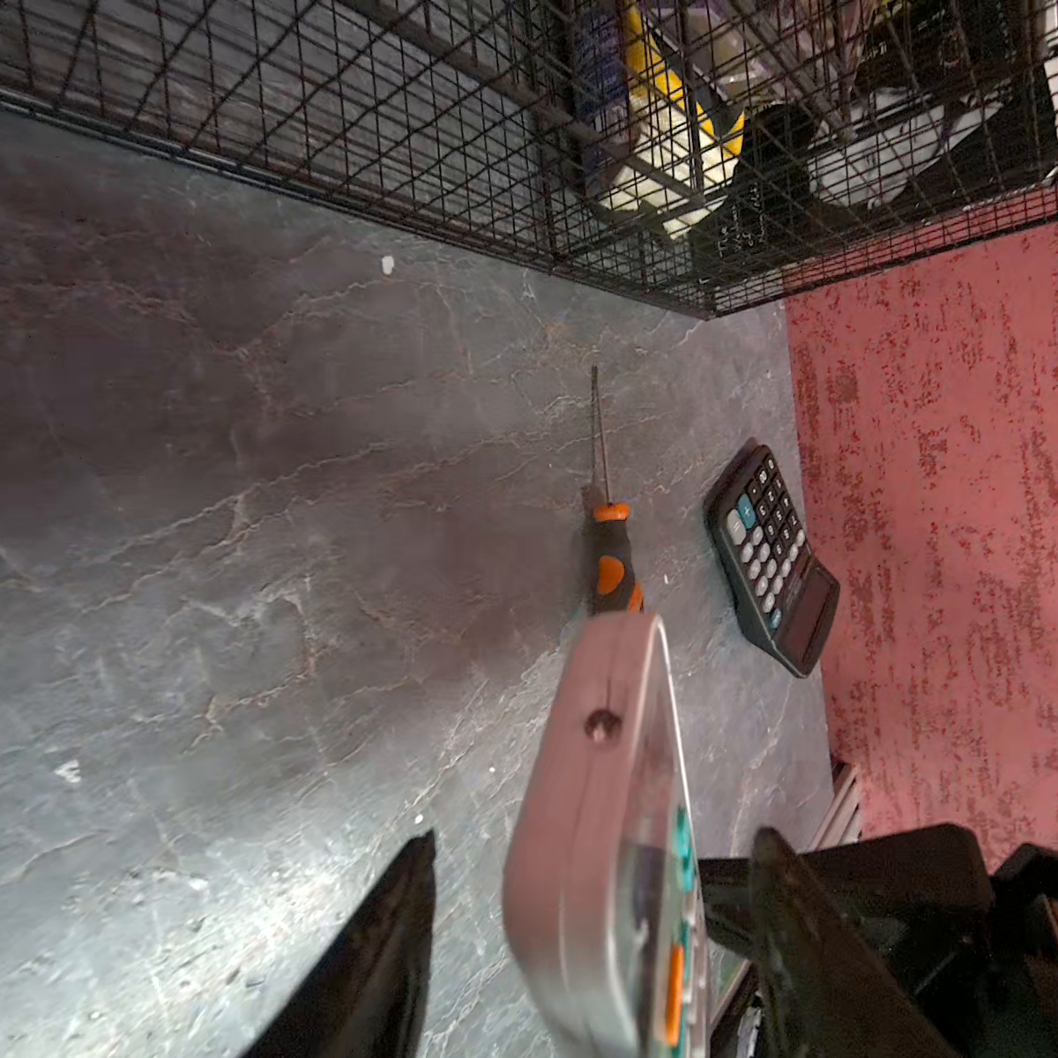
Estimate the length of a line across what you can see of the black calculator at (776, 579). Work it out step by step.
True size ≈ 15.3 cm
Edges: (723, 475), (817, 659)
Apparent size = √((817 - 723)² + (659 - 475)²) = 207 px
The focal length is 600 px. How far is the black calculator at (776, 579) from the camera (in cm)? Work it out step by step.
Distance from the camera = focal length × true size / apparent size = 600 × 15.3 / 207 = 44.3 cm
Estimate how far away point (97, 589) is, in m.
0.158
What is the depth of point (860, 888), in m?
0.150
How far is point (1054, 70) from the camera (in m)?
0.289
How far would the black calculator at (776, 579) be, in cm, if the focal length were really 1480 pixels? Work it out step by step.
Distance from the camera = focal length × true size / apparent size = 1480 × 15.3 / 207 = 109.4 cm
